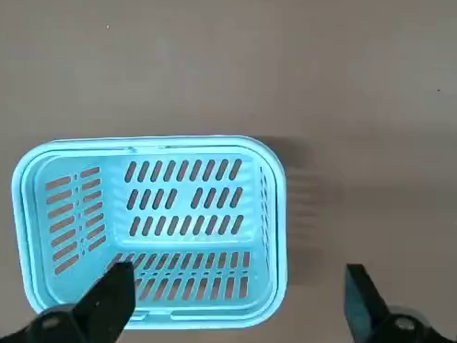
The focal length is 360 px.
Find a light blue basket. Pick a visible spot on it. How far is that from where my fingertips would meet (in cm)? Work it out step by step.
Where the fingertips would meet: pixel (241, 269), depth ≈ 15.6 cm
Light blue basket: pixel (190, 208), depth ≈ 60.2 cm
Ahead = object depth - fingertip depth = 60.2 - 15.6 = 44.6 cm
Right of the fingertips ≈ -11.0 cm
Down from the fingertips ≈ 4.2 cm
Total distance = √(ahead² + right² + down²) = √(44.6² + (-11.0)² + 4.2²) = 46.1 cm
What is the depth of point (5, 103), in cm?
58.5
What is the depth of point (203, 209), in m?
0.601
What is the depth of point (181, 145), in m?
0.407
